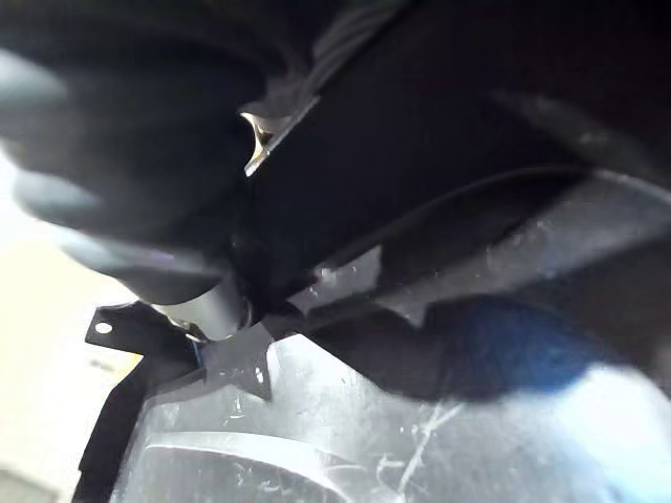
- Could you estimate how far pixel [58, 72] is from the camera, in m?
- 0.094 m
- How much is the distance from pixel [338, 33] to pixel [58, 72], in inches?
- 4.2 in
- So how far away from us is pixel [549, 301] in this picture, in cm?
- 15.5 cm
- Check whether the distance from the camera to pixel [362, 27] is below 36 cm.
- yes
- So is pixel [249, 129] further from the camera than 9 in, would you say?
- no
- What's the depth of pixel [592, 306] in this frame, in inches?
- 5.8 in
